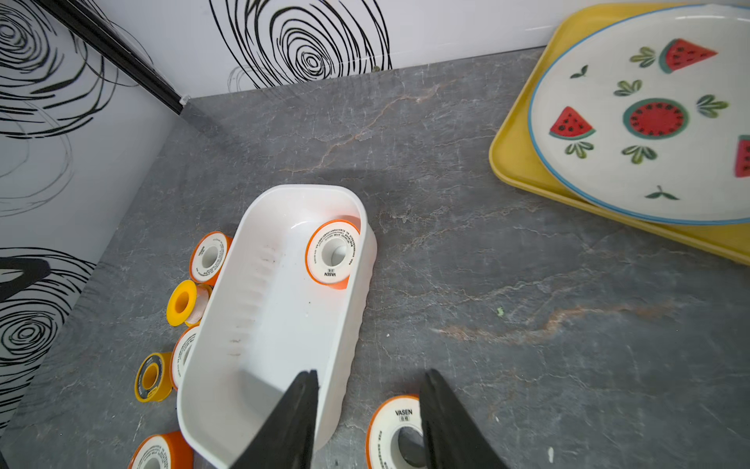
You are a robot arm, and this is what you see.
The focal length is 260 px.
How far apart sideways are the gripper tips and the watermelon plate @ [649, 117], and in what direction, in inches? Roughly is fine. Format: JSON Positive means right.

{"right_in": 10}

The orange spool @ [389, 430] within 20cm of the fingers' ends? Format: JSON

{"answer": true}

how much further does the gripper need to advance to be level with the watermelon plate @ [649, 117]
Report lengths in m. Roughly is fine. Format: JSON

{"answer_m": 0.19}

